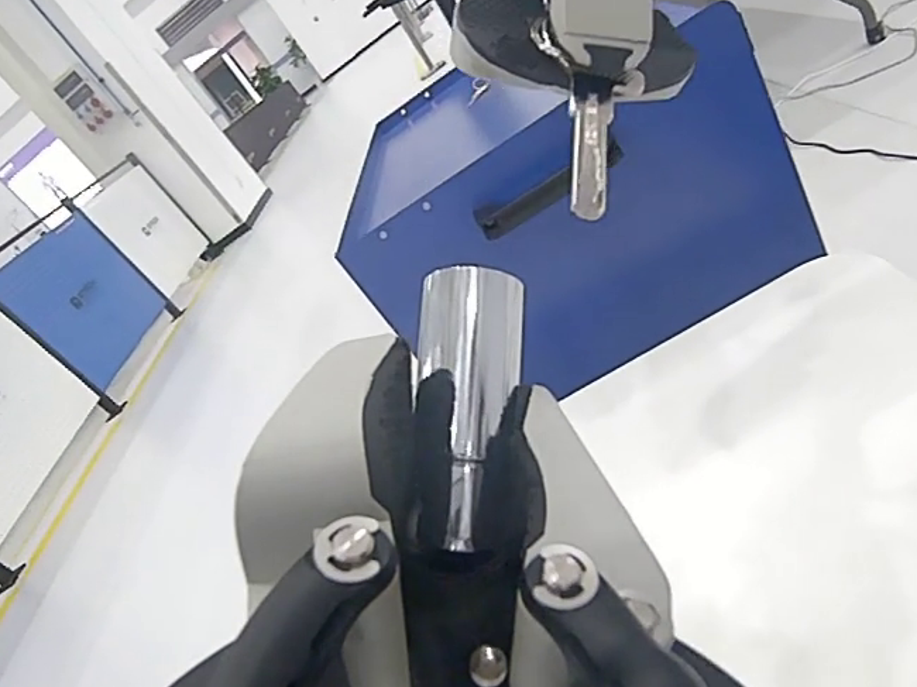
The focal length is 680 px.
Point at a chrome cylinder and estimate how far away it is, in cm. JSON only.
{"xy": [474, 308], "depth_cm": 11.4}
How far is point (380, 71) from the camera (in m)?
7.040
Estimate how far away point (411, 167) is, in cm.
82.1
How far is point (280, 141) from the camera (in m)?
7.450
